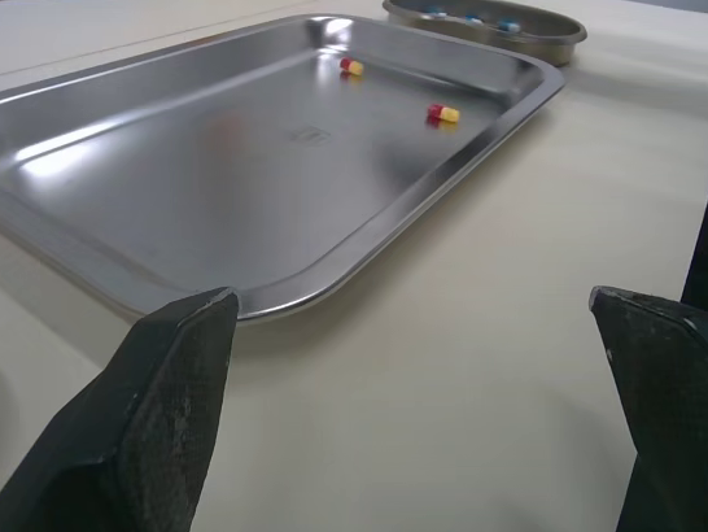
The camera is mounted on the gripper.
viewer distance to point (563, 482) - 13 cm
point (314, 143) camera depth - 27 cm
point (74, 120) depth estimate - 27 cm
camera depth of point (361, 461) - 13 cm
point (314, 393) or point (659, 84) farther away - Point (659, 84)
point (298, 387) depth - 14 cm
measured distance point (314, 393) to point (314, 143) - 16 cm
